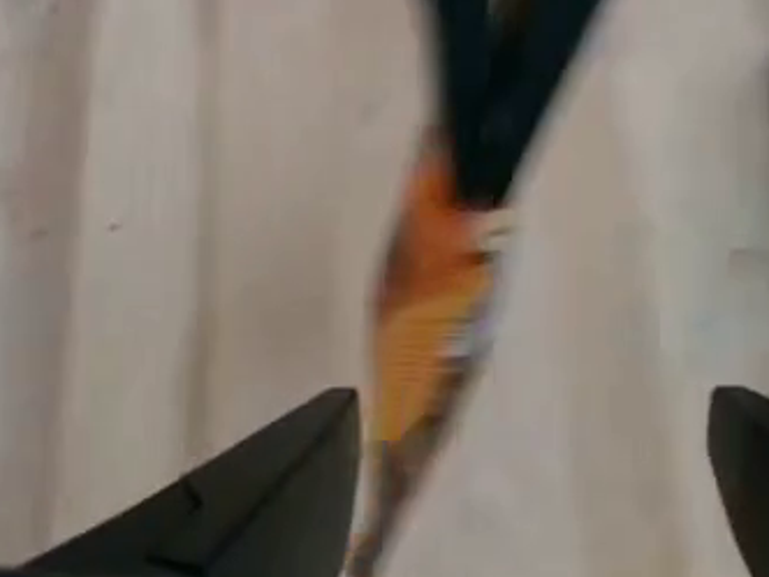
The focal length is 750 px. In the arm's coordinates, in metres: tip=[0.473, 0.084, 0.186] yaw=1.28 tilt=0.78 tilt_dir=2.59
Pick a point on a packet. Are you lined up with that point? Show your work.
Packet: pixel (420, 339)
Spot straight below the gripper: (366, 518)
Gap right in the image ~ -0.012 m, after correcting for the viewing angle (in raw pixels, the point is right of the landing spot)
Gap up in the image ~ 0.018 m
Image right, in the arm's axes = (cos(yaw), sin(yaw)) = (cos(1.28), sin(1.28)) = (0.287, 0.958)
Image up, in the arm's axes = (-sin(yaw), cos(yaw)) = (-0.958, 0.287)
Move = gap right * image right + gap up * image up = -0.012 * (0.287, 0.958) + 0.018 * (-0.958, 0.287) = (-0.021, -0.006) m
Goal = tip + move = (0.473, 0.084) + (-0.021, -0.006) = (0.452, 0.078) m
Distance to move = sqrt((-0.021)**2 + (-0.006)**2) = 0.022 m
Lined up (within 0.02 m)? 0.022 >= 0.02, so no
